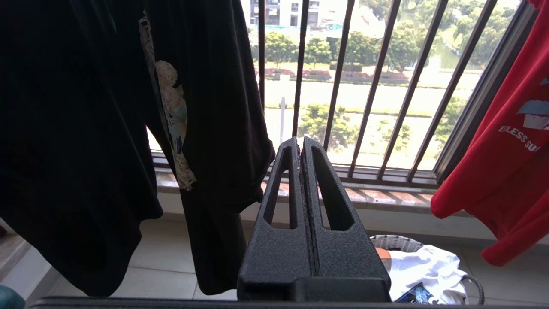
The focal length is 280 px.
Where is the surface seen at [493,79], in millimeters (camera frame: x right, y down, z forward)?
(867, -315, 1094)

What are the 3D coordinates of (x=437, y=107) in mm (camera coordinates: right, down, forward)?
(720, -226, 1232)

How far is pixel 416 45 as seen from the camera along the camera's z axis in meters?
1.066

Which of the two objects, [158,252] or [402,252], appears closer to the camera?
[402,252]

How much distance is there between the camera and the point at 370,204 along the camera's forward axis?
130.0 cm

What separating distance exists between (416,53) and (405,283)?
0.858m

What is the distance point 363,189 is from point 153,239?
1.115 metres

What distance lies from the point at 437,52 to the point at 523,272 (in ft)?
3.543

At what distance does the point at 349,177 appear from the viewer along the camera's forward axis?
134.5cm

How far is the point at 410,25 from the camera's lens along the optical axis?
3.345 feet

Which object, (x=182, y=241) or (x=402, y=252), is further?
(x=182, y=241)

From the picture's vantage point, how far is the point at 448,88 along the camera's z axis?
45.83 inches

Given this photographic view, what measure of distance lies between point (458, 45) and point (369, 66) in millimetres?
337

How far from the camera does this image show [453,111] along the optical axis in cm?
124.3

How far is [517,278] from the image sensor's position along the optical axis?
1.246 m

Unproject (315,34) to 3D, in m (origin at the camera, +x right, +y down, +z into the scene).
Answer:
(0.149, -0.467, 1.039)

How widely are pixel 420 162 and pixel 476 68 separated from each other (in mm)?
478

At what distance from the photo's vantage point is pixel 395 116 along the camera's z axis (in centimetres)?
126.5

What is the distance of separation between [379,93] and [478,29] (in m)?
0.398

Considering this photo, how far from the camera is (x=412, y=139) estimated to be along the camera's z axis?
4.400 ft
